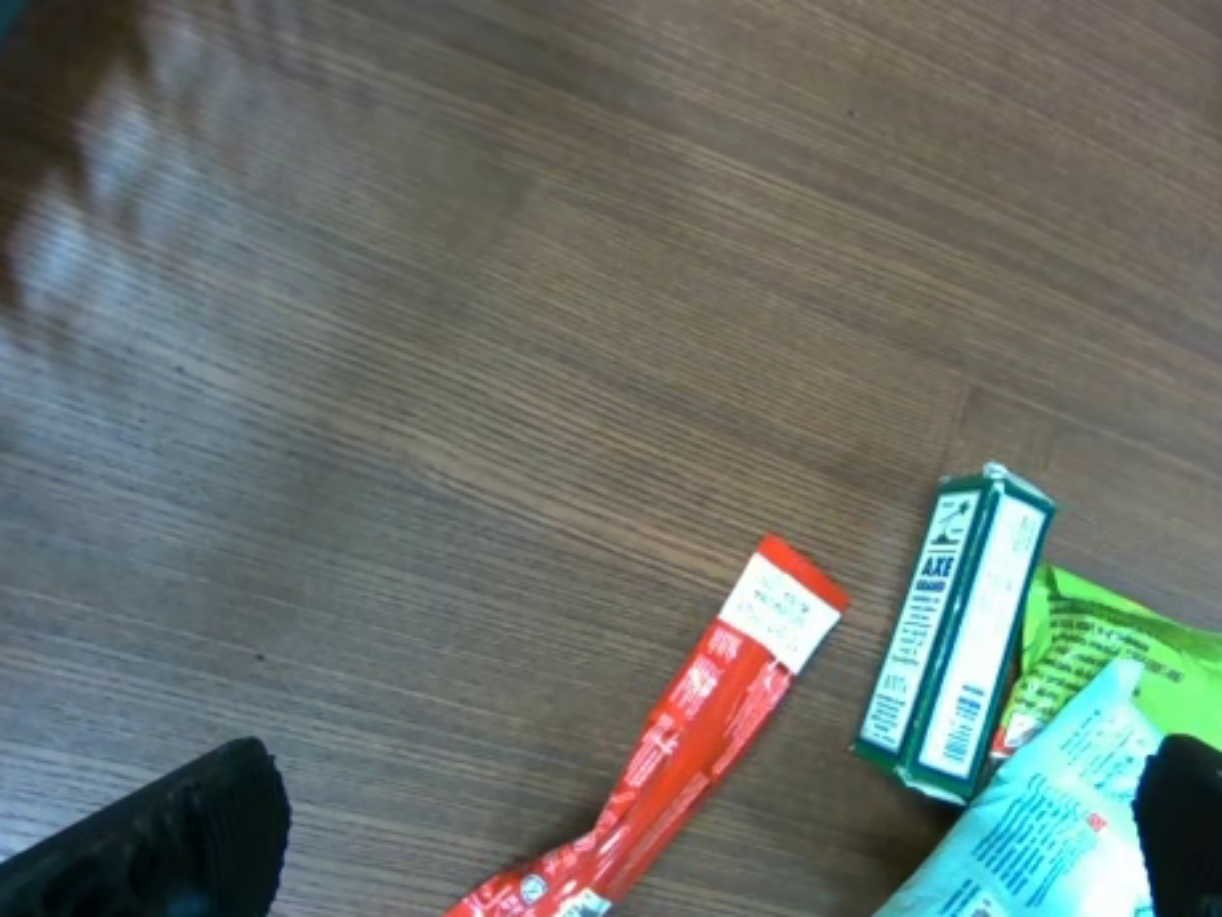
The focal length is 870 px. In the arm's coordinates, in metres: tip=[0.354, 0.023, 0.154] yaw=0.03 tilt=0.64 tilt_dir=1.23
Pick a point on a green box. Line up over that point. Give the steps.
Green box: at (936, 705)
Where the gripper would land: (565, 668)
Offset right in the picture: about 0.103 m
Offset up in the picture: about -0.009 m
Picture right, in the arm's axes = (cos(yaw), sin(yaw)) = (cos(0.03), sin(0.03)) = (1.000, 0.030)
Picture up, in the arm's axes = (-sin(yaw), cos(yaw)) = (-0.030, 1.000)
Move = offset right * picture right + offset up * picture up = 0.103 * (1.000, 0.030) + (-0.009) * (-0.030, 1.000) = (0.103, -0.006) m
Goal = tip + move = (0.354, 0.023) + (0.103, -0.006) = (0.457, 0.017) m
Length of the move = sqrt(0.103^2 + (-0.006)^2) = 0.103 m
Lined up before the move (within 0.02 m)? 0.103 >= 0.02, so no
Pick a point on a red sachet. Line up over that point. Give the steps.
Red sachet: at (535, 907)
Where the gripper would land: (565, 668)
Offset right in the picture: about -0.008 m
Offset up in the picture: about -0.064 m
Picture right, in the arm's axes = (cos(yaw), sin(yaw)) = (cos(0.03), sin(0.03)) = (1.000, 0.030)
Picture up, in the arm's axes = (-sin(yaw), cos(yaw)) = (-0.030, 1.000)
Move = offset right * picture right + offset up * picture up = -0.008 * (1.000, 0.030) + (-0.064) * (-0.030, 1.000) = (-0.006, -0.064) m
Goal = tip + move = (0.354, 0.023) + (-0.006, -0.064) = (0.348, -0.041) m
Length of the move = sqrt((-0.006)^2 + (-0.064)^2) = 0.064 m
Lined up before the move (within 0.02 m)? 0.064 >= 0.02, so no
